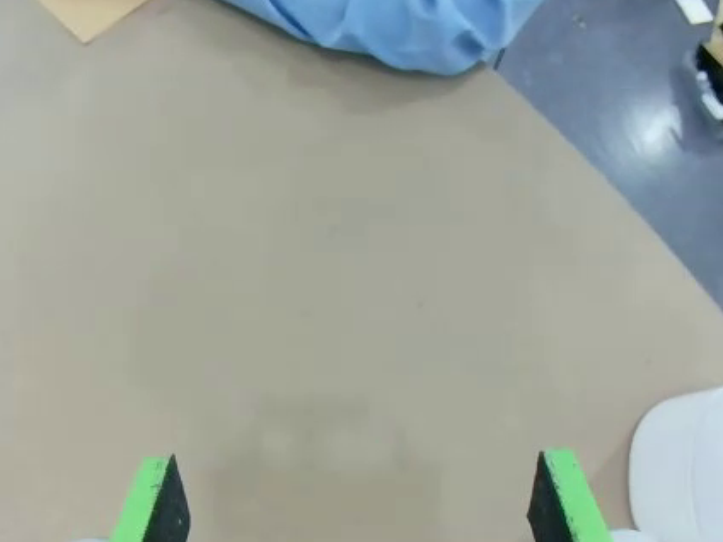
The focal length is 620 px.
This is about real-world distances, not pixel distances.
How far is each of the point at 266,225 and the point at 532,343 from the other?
8.90 inches

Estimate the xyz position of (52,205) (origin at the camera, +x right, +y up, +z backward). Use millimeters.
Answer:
(-252, 55, -461)

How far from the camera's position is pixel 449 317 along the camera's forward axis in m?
0.469

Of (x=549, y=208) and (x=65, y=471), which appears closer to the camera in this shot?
(x=65, y=471)

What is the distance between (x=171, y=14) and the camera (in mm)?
523

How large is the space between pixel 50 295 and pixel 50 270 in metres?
0.021

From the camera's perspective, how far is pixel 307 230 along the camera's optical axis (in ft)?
1.564

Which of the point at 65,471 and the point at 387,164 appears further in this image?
the point at 387,164

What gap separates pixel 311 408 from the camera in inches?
17.27

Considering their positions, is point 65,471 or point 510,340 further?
point 510,340

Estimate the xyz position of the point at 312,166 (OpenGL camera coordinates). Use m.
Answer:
(-0.039, 0.084, -0.492)

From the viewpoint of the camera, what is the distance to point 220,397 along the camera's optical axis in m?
0.434

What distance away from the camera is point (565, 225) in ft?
1.649

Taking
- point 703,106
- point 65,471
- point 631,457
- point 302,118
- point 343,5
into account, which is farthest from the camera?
point 703,106

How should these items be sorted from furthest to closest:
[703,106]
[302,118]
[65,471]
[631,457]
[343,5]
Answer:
[703,106], [302,118], [343,5], [631,457], [65,471]

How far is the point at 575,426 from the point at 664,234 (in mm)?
1286

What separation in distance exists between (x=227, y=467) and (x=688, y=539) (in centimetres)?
33.3

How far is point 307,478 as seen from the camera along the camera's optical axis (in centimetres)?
42.4

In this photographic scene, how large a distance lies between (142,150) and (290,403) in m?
0.237

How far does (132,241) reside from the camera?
1.507ft

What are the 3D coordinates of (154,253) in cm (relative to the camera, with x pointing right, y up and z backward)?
(-15.9, 1.4, -45.9)

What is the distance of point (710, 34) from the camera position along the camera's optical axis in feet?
5.872

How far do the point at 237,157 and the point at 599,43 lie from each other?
1584mm
